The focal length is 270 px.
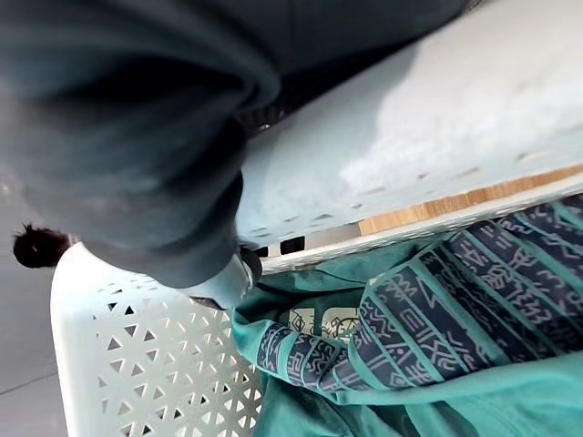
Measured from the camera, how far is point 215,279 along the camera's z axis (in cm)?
8.0

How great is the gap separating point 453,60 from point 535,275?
0.11m

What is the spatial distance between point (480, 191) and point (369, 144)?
73mm

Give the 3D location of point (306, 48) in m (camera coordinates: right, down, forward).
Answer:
(0.004, -0.033, 0.049)

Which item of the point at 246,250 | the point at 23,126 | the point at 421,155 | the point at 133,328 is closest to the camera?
the point at 23,126

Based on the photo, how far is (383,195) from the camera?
69mm

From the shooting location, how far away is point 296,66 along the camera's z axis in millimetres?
53

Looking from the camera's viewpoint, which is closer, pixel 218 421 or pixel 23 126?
pixel 23 126

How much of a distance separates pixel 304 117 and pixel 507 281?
0.12m

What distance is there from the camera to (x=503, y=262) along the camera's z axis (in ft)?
0.40

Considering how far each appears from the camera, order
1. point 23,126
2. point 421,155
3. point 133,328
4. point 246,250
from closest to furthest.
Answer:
point 23,126
point 421,155
point 246,250
point 133,328

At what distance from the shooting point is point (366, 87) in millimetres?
58

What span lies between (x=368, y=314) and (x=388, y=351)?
0.02 metres

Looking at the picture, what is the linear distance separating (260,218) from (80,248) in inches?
3.82

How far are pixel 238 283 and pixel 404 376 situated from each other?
86 mm

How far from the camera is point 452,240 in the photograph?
0.13 m

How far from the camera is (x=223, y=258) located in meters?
0.08

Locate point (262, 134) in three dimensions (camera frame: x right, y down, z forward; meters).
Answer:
(-0.006, -0.025, 0.072)

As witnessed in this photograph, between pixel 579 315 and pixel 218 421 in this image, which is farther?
pixel 218 421

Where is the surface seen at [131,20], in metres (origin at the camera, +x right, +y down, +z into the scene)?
(-0.018, -0.025, 0.031)

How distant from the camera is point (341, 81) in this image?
0.200 feet

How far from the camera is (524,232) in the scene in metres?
0.12

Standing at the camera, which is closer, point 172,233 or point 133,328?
point 172,233
